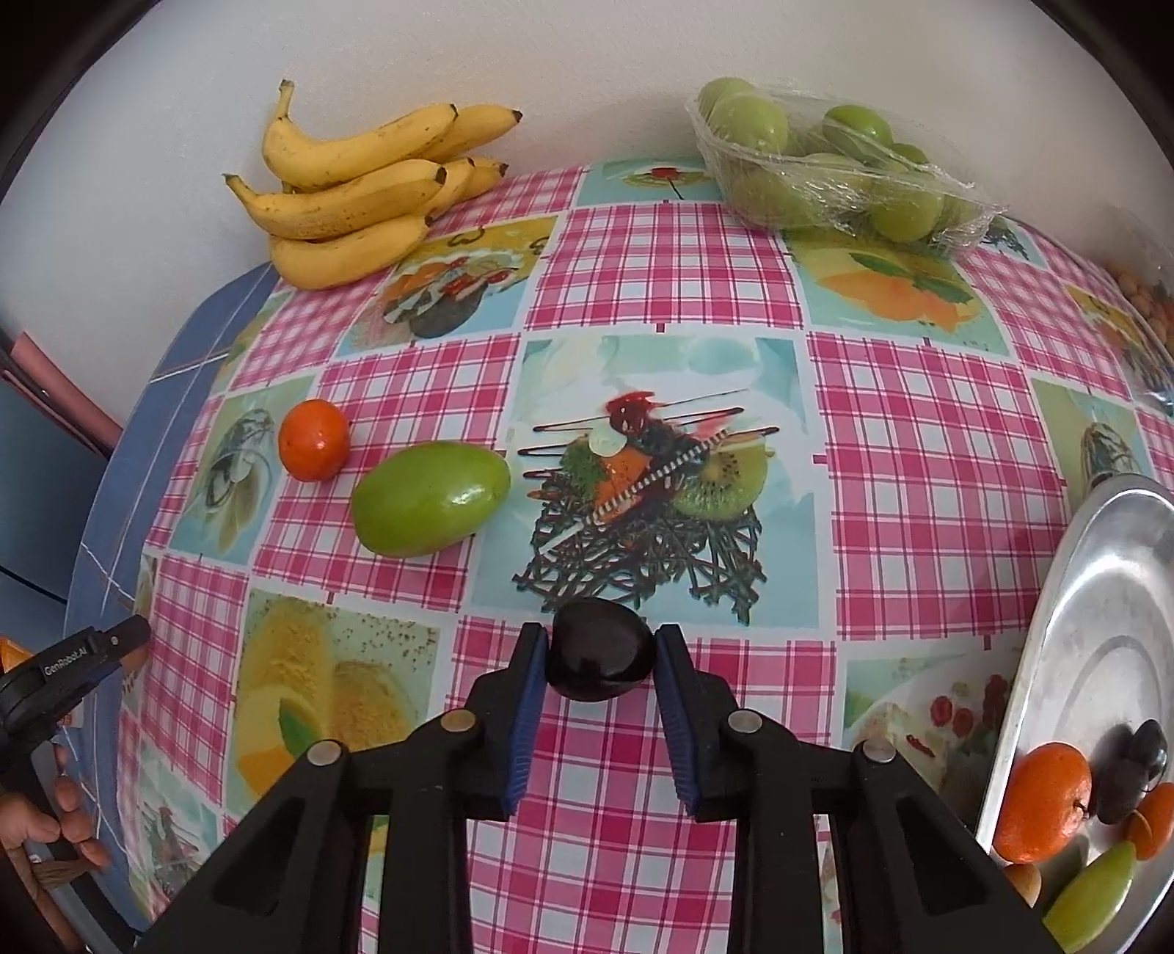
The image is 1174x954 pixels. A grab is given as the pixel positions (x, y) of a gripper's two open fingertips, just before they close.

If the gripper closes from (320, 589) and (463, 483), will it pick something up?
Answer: No

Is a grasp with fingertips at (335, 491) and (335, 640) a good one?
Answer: No

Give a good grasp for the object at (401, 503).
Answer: [[428, 438], [462, 602]]

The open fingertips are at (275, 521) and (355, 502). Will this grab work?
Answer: No

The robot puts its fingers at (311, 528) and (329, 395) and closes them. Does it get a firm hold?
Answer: Yes

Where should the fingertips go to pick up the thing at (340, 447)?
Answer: [[291, 504], [364, 401]]

